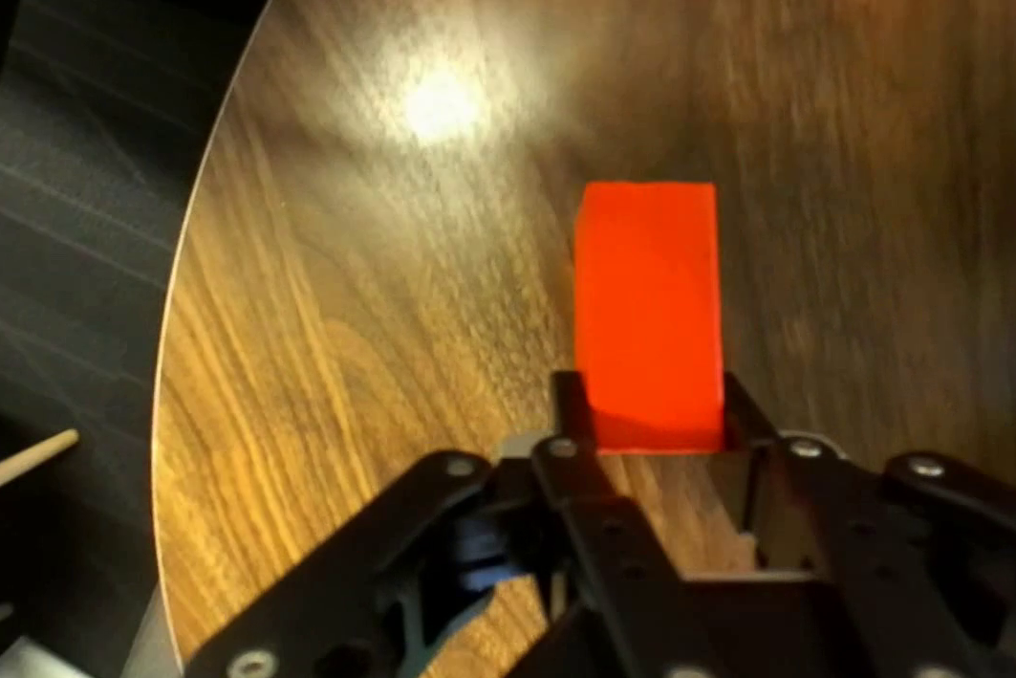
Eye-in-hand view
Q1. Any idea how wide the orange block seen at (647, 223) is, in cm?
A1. Close to 3.2 centimeters.

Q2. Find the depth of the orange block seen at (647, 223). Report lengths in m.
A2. Close to 0.159 meters.

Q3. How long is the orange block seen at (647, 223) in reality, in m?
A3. Estimated 0.061 meters.

